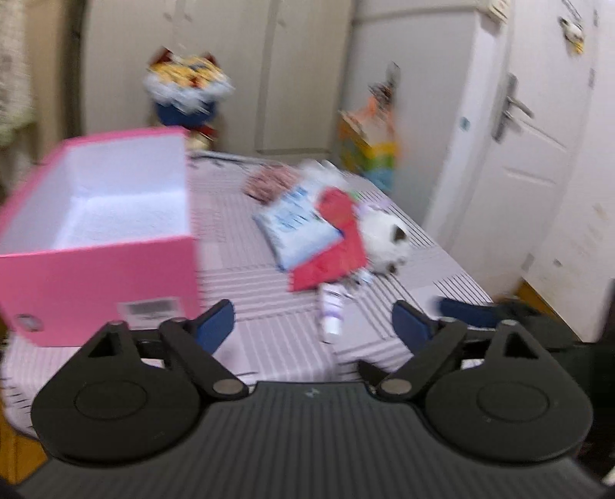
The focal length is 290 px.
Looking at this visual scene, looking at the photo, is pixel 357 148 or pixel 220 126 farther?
pixel 220 126

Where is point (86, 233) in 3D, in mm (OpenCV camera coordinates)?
(-307, -5, 306)

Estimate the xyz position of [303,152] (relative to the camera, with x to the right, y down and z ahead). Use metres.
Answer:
(-0.029, -0.382, 1.253)

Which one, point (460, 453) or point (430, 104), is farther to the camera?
point (430, 104)

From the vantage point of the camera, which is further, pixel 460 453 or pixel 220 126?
pixel 220 126

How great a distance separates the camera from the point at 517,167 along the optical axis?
2.682 ft

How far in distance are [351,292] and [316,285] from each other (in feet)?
0.135

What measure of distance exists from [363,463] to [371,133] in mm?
918

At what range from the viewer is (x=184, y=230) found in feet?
1.157

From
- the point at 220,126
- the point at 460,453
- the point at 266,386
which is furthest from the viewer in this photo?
the point at 220,126

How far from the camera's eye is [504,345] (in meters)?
0.069

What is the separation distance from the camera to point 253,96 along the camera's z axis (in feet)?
3.304

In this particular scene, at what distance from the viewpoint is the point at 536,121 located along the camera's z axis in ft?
2.400

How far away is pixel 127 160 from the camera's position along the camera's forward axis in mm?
363

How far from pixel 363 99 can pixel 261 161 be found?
637mm

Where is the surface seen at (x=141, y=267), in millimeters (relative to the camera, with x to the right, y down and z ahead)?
(-114, 21, 171)

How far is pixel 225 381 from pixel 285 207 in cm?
34.0

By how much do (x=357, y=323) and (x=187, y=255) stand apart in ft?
0.597

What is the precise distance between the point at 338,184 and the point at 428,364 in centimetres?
45.9

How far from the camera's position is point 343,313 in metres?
0.290

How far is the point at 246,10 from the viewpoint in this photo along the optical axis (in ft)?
2.580

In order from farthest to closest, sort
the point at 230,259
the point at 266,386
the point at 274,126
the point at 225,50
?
the point at 274,126 > the point at 225,50 > the point at 230,259 > the point at 266,386

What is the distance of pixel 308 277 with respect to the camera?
0.311 m
